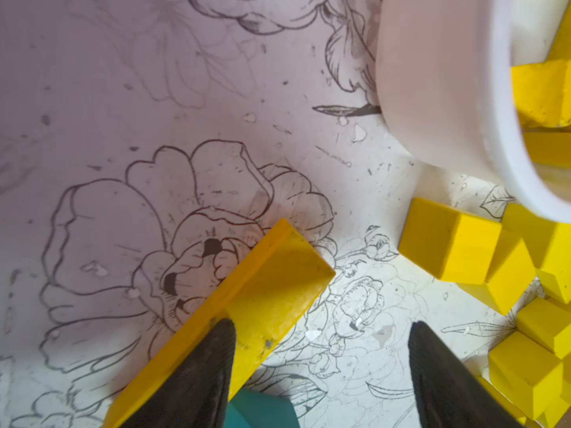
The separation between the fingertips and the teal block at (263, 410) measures 2.1 inches.
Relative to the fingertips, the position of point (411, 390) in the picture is lower.
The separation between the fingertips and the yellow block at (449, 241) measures 2.5 inches.
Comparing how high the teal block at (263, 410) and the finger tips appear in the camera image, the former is lower.
